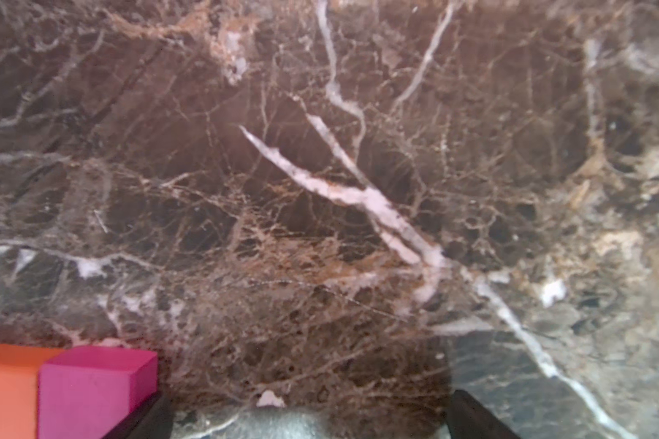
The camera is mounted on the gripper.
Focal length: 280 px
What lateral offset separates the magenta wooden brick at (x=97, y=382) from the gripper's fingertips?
left by 6.1 cm
